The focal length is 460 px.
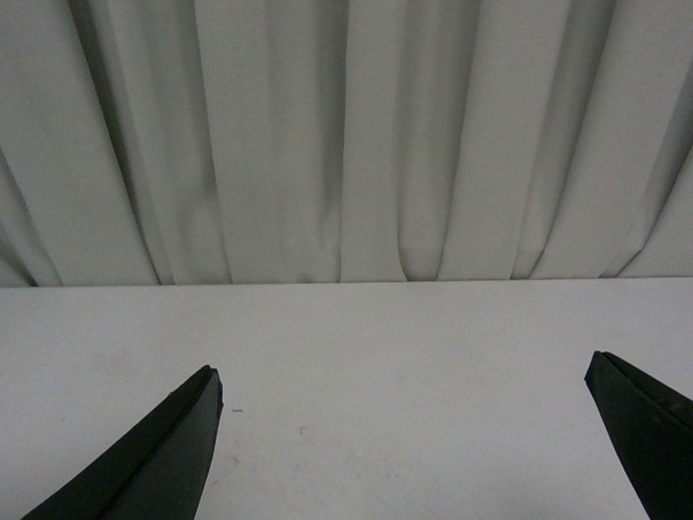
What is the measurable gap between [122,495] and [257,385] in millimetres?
408

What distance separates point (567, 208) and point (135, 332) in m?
0.535

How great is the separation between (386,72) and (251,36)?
0.436 feet

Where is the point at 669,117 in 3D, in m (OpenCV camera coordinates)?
(0.339, -0.149, 0.475)

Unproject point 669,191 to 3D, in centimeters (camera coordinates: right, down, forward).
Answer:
(39.7, -8.5, 55.6)

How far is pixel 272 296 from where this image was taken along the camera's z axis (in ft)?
1.963

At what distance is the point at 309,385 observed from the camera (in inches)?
18.24

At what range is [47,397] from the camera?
0.454 metres

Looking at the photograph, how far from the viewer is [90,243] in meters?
0.581

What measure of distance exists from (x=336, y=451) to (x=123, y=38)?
1.412ft

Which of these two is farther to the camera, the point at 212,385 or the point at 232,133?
the point at 232,133

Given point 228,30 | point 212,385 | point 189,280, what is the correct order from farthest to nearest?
point 189,280
point 228,30
point 212,385

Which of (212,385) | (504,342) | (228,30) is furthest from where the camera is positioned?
(504,342)

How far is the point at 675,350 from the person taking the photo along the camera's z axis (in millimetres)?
500

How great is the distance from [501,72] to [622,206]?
231 millimetres

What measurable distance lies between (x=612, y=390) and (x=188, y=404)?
0.273 ft

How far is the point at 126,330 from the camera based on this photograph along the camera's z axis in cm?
54.3

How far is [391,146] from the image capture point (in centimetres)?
49.7

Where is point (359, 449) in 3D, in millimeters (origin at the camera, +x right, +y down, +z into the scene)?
(11, 165, 395)

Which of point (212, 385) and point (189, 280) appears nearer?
point (212, 385)

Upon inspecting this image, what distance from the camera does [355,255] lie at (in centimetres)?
58.8

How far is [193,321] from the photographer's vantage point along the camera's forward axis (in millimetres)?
554
